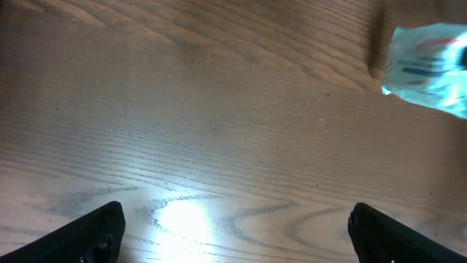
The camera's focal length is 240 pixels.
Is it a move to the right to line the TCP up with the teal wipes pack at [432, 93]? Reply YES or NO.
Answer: YES
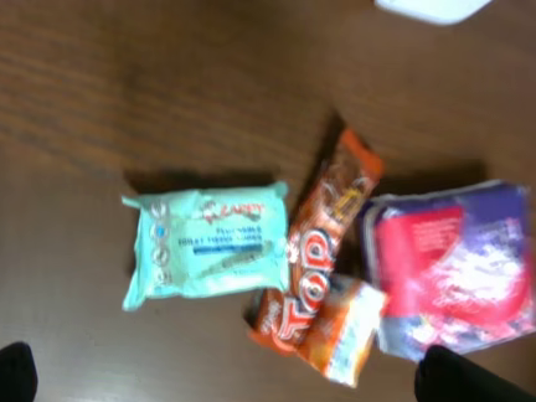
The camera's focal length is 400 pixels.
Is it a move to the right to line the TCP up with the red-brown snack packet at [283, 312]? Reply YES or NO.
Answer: YES
